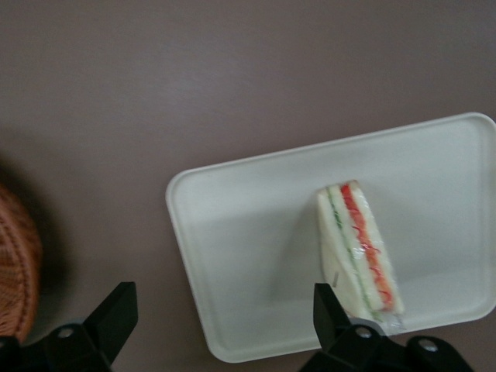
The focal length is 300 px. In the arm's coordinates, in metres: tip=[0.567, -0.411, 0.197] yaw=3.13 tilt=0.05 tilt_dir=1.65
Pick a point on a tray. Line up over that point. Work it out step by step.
Tray: pixel (249, 256)
Spot straight below the gripper: (238, 199)
Error right in the image ~ 0.012 m
Error up in the image ~ -0.074 m
Image right, in the arm's axes = (cos(yaw), sin(yaw)) = (cos(3.13), sin(3.13)) = (-1.000, 0.012)
Image up, in the arm's axes = (-sin(yaw), cos(yaw)) = (-0.012, -1.000)
Move = error right * image right + error up * image up = 0.012 * (-1.000, 0.012) + (-0.074) * (-0.012, -1.000) = (-0.011, 0.074) m
Goal = tip + move = (0.567, -0.411) + (-0.011, 0.074) = (0.556, -0.337) m
Length of the move = sqrt((-0.011)**2 + 0.074**2) = 0.075 m
Lined up already (within 0.02 m)? 0.075 >= 0.02, so no
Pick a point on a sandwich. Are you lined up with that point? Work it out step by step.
Sandwich: pixel (358, 252)
Spot straight below the gripper: (238, 199)
Error right in the image ~ 0.120 m
Error up in the image ~ -0.039 m
Image right, in the arm's axes = (cos(yaw), sin(yaw)) = (cos(3.13), sin(3.13)) = (-1.000, 0.012)
Image up, in the arm's axes = (-sin(yaw), cos(yaw)) = (-0.012, -1.000)
Move = error right * image right + error up * image up = 0.120 * (-1.000, 0.012) + (-0.039) * (-0.012, -1.000) = (-0.120, 0.040) m
Goal = tip + move = (0.567, -0.411) + (-0.120, 0.040) = (0.447, -0.371) m
Length of the move = sqrt((-0.120)**2 + 0.040**2) = 0.126 m
Lined up (within 0.02 m)? 0.126 >= 0.02, so no
